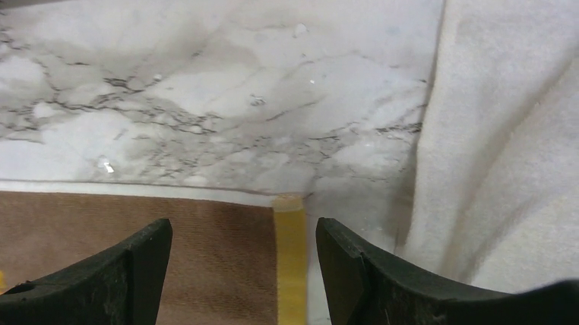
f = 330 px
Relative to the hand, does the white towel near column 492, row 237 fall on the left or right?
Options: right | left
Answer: right
